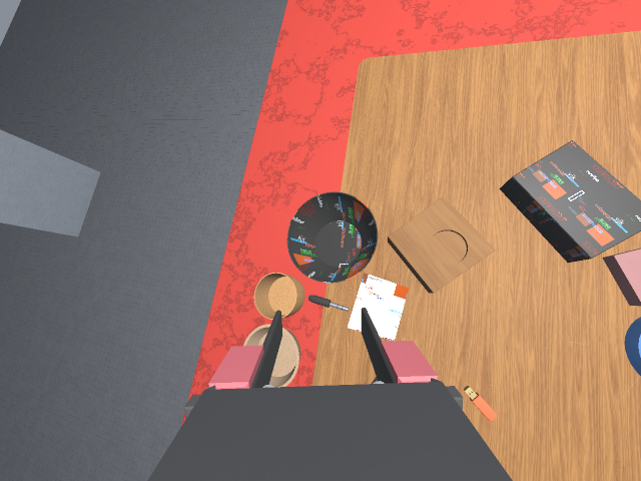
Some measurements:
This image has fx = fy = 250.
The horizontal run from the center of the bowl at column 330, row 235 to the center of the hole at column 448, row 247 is 6 inches.
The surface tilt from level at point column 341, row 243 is 0 deg.
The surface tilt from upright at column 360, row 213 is 25 deg.
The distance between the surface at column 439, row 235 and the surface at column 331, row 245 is 6 inches.
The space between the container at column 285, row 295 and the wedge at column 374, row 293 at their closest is 3 inches.
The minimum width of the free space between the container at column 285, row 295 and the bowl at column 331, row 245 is 1 inch.
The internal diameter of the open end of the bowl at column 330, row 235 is 5 inches.
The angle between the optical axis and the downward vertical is 19 deg.
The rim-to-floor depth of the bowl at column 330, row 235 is 2 inches.
